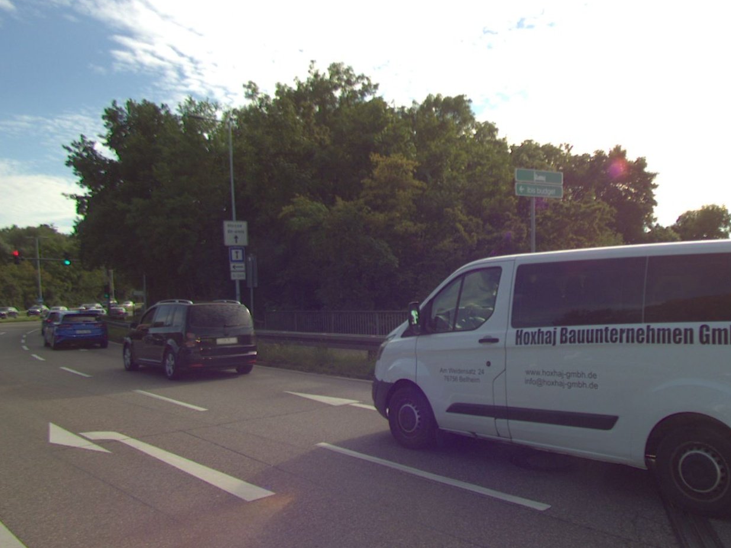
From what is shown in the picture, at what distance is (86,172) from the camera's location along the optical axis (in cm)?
3731

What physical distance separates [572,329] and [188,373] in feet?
30.0

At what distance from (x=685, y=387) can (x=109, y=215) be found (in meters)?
33.1

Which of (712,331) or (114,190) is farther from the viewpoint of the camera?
(114,190)

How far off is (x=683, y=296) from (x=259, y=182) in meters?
23.1

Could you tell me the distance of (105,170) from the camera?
3888 centimetres

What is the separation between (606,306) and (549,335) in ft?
1.71

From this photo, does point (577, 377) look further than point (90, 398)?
No

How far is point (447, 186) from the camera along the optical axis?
24.4 metres

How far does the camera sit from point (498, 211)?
21.2 m

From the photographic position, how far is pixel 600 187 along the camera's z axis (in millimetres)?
52221

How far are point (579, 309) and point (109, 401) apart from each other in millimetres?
8175

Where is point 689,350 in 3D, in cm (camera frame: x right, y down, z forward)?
(226, 52, 387)

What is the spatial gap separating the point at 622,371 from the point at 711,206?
67.9 metres

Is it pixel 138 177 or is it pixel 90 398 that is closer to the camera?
pixel 90 398

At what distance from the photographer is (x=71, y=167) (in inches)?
1455

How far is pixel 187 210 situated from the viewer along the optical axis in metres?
27.0

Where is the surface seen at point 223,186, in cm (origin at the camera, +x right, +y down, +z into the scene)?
(-628, -380, 2762)

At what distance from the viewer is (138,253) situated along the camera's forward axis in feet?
107

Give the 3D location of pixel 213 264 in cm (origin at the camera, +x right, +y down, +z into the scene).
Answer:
(-712, -41, 2921)

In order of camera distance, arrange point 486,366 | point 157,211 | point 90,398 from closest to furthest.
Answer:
point 486,366 → point 90,398 → point 157,211

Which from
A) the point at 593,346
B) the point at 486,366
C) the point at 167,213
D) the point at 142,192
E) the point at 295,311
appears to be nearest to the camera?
the point at 593,346

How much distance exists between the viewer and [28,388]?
12.2 meters
